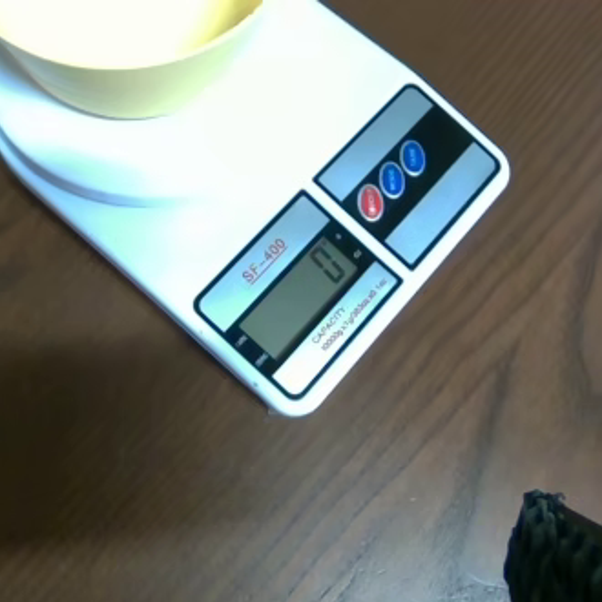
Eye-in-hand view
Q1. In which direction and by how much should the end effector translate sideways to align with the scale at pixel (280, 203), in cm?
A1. 1.7 centimeters to the right

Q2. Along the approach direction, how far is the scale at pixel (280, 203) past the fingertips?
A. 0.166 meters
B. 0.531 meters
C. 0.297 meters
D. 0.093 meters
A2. A

